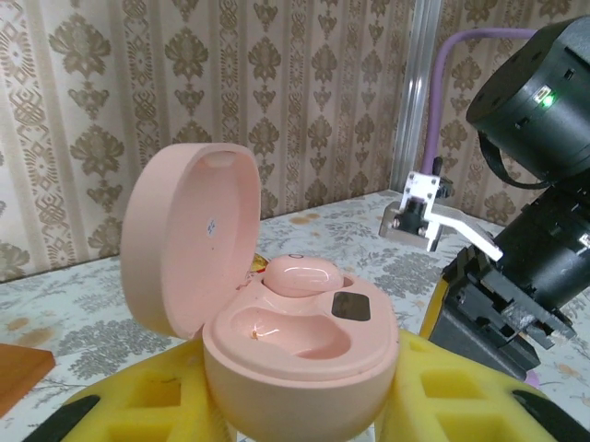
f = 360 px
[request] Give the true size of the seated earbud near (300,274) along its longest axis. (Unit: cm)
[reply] 2.1 centimeters
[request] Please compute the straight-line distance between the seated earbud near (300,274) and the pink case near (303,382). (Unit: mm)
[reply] 37 millimeters
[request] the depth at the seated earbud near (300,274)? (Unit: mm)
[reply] 91 millimeters
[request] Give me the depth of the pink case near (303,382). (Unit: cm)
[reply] 5.6 centimeters
